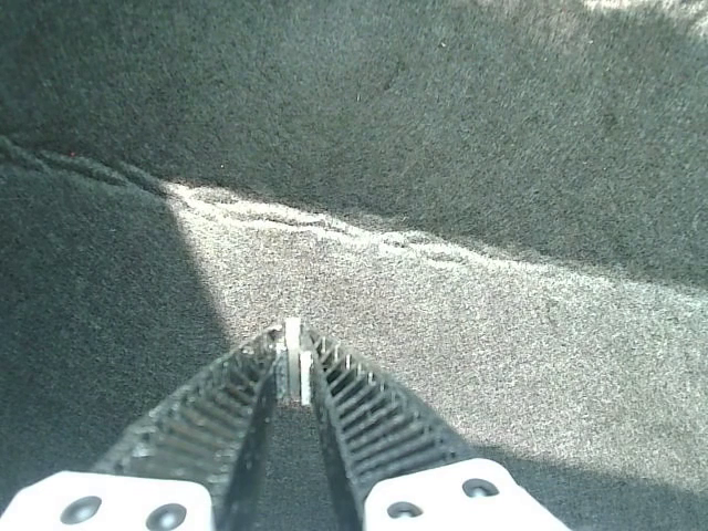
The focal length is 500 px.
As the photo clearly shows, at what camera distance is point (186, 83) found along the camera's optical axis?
0.666 feet

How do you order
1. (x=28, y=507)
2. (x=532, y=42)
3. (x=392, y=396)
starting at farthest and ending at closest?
(x=532, y=42) → (x=392, y=396) → (x=28, y=507)

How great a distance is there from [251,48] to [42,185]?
0.341 ft

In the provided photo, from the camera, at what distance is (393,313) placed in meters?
0.213

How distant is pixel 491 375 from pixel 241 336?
0.356ft

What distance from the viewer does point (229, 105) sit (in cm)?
20.3

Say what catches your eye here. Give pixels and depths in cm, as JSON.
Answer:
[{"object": "sunlit strip", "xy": [498, 333], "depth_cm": 21.3}, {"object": "wrinkled ridge", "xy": [333, 227], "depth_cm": 20.9}]

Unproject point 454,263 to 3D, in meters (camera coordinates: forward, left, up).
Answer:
(0.210, -0.047, -0.002)

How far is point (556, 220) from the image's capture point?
20.6 cm

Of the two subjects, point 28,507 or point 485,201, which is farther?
point 485,201

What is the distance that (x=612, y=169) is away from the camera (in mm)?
203

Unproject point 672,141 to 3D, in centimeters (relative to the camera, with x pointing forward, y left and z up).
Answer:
(20.0, -13.1, 4.6)

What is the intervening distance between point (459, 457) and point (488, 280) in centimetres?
13.3

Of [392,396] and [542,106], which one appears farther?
[542,106]

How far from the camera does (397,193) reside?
206 mm

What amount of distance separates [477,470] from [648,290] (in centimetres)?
16.8

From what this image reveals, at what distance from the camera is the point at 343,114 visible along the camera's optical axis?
20.3 cm

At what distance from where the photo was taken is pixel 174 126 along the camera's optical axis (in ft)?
0.673
